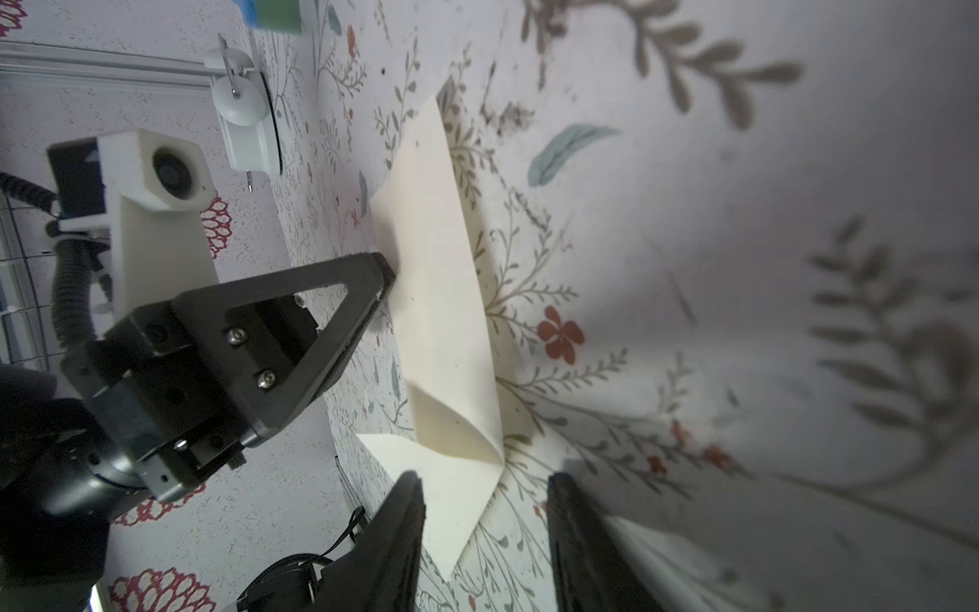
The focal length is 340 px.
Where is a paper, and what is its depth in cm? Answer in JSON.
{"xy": [426, 281], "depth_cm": 14.1}
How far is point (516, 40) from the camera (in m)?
0.076
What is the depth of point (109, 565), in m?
0.547
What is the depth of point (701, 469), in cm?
6.1
